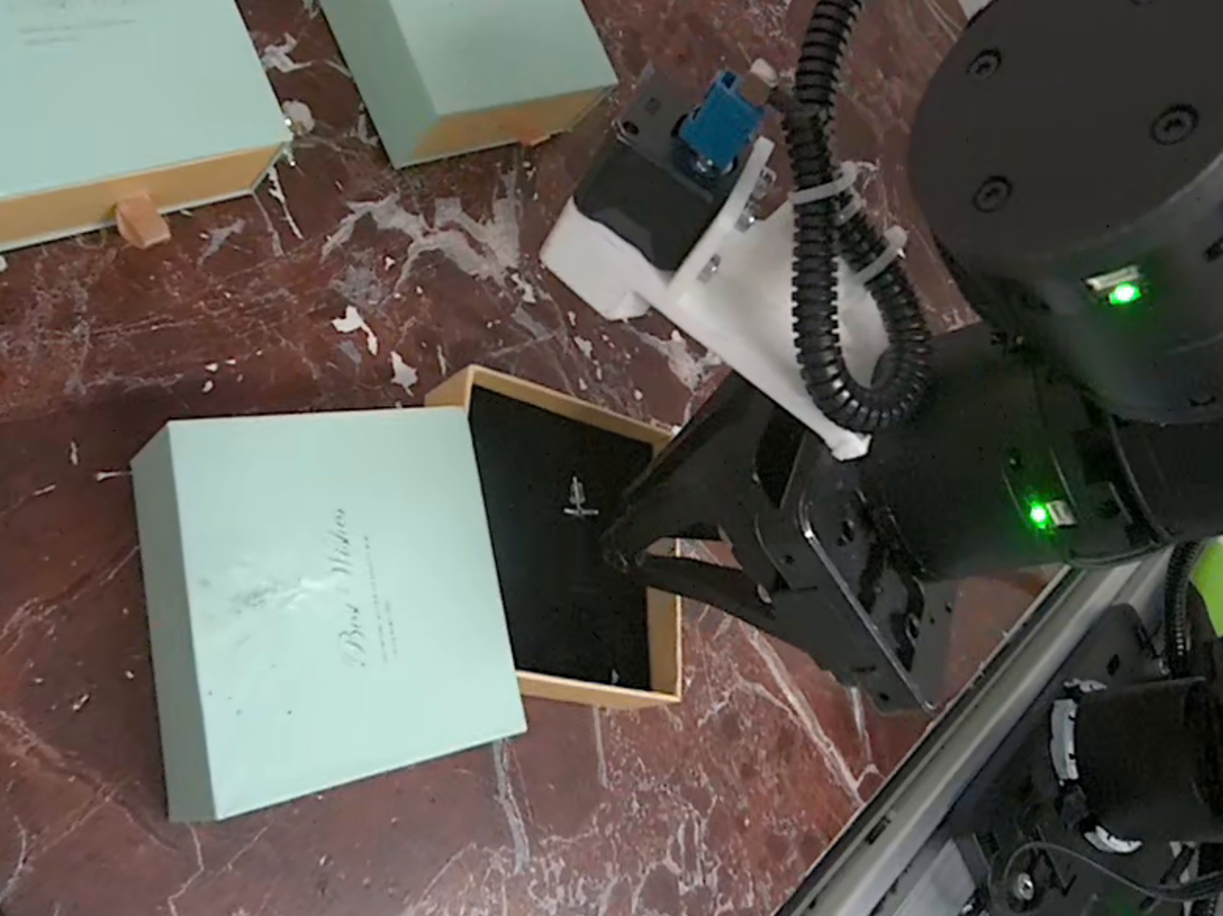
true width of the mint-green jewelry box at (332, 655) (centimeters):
9.5
